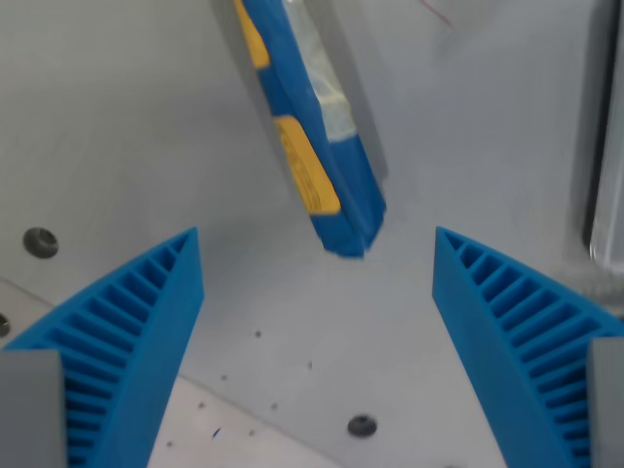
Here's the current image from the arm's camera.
Operator: Need depth of pixel (104, 141) from the camera. A rough figure will do. Write numbers in words.
Robot: Twenty-nine centimetres.
Operator: Length of the straight line joining pixel (526, 195) and pixel (36, 160)? A rough figure will do. Write numbers in words.
Robot: Twenty-four centimetres.
Operator: Quick one: pixel (243, 449) nearer the lens than pixel (602, 165)?
Robot: No.
Operator: So how far away from us is pixel (526, 195) in this picture? A rough figure will do. Write numbers in words.
Robot: Thirty centimetres.
Operator: Could you work out the distance between pixel (104, 141) and pixel (262, 331)? A rough figure will do. Write numbers in words.
Robot: Thirteen centimetres.
Operator: How far off is pixel (243, 449) from pixel (316, 18)? A rough figure will do. Write numbers in words.
Robot: Twenty-six centimetres.
